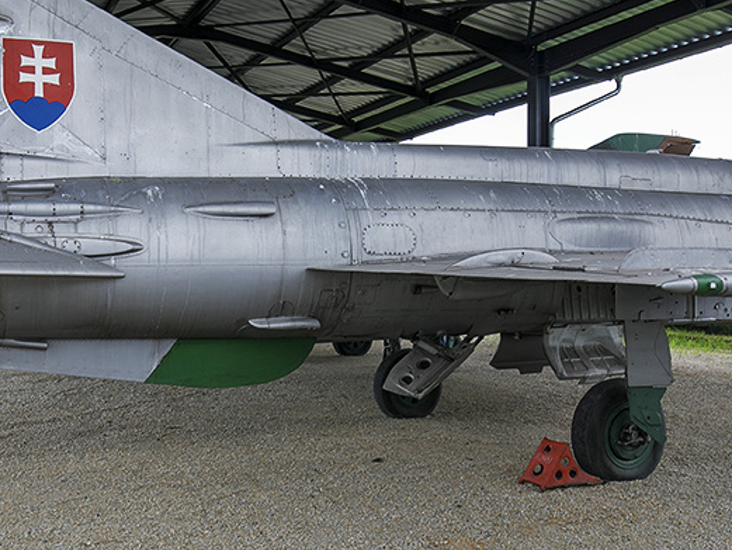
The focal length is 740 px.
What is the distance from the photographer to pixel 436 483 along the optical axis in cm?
582

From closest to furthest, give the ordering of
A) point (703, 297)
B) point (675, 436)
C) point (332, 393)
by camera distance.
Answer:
point (703, 297) < point (675, 436) < point (332, 393)

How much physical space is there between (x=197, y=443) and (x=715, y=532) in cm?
410

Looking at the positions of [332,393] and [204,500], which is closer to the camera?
[204,500]

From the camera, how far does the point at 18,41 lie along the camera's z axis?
4.84 meters

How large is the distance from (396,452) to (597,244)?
2.45m

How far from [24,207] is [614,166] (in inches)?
209

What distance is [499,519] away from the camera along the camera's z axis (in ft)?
16.7

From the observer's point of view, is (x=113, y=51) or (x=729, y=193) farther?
(x=729, y=193)

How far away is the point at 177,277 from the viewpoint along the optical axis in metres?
4.83

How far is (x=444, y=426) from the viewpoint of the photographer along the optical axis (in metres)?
7.80

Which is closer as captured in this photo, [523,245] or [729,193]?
[523,245]

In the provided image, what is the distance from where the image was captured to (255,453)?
651 cm

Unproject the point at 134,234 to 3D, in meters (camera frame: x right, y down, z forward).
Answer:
(-1.55, -0.27, 4.73)

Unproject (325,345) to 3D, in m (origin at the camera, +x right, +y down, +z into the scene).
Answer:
(-0.95, 1.46, 15.65)

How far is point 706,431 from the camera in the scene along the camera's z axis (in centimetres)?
813

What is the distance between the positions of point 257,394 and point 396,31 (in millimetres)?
9674

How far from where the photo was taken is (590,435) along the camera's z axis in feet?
19.7

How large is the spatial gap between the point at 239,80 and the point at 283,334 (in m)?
14.6

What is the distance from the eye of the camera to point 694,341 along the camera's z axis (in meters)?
17.1

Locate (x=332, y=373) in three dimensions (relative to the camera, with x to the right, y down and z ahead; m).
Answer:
(-0.58, 1.47, 11.27)

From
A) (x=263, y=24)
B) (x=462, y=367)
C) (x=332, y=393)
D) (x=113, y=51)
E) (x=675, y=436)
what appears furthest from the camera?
(x=263, y=24)

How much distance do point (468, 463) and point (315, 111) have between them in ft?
56.3
